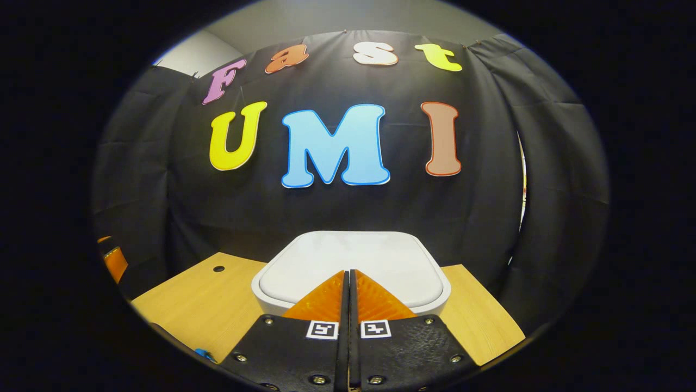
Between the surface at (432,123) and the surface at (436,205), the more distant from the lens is the surface at (436,205).
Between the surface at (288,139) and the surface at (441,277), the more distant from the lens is the surface at (288,139).
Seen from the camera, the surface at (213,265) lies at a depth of 54.8cm.
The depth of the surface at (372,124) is 48.1cm.
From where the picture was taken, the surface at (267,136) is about 52.8cm away.
